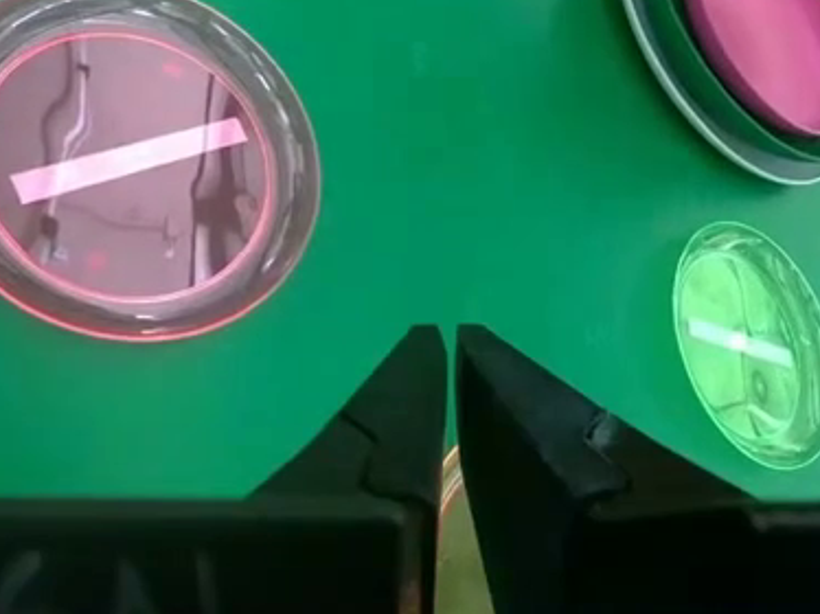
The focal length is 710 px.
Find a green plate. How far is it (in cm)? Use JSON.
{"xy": [750, 321], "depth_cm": 46.5}
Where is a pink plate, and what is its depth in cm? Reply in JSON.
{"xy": [764, 20], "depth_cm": 53.9}
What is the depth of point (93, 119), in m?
0.290
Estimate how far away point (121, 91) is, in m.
0.300
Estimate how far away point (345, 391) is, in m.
0.314
